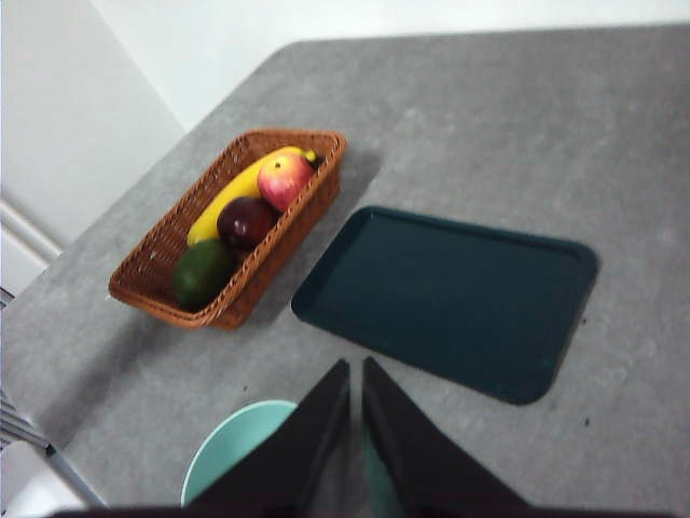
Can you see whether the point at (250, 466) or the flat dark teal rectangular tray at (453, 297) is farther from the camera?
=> flat dark teal rectangular tray at (453, 297)
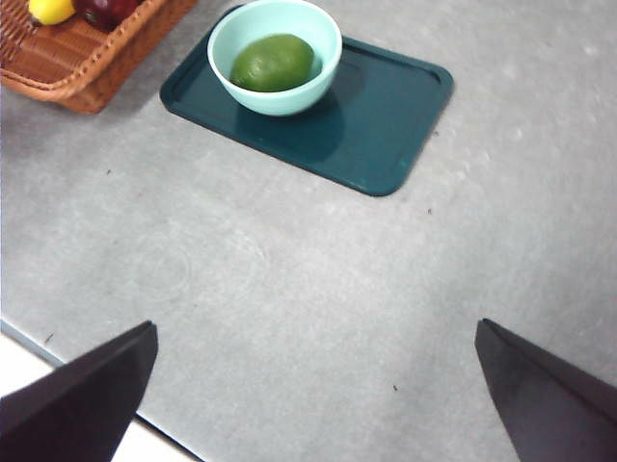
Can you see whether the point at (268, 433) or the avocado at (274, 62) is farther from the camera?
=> avocado at (274, 62)
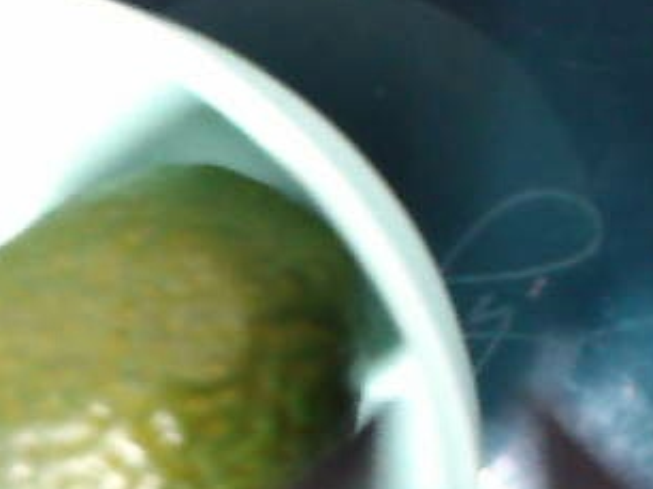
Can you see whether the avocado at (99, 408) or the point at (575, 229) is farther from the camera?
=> point at (575, 229)
